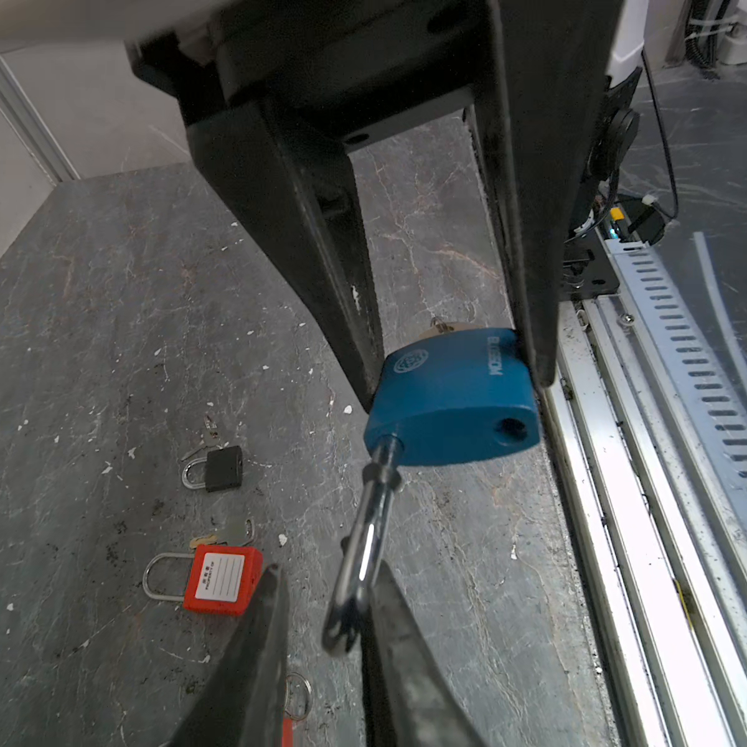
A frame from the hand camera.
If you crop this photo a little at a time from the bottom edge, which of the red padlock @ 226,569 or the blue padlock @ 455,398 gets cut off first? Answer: The red padlock.
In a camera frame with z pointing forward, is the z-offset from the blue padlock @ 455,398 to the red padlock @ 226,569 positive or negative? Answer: Positive.
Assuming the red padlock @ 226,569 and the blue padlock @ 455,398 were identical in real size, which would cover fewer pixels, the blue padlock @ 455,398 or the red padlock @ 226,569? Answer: The red padlock.
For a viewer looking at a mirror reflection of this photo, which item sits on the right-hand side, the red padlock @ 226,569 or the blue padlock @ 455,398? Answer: The red padlock.
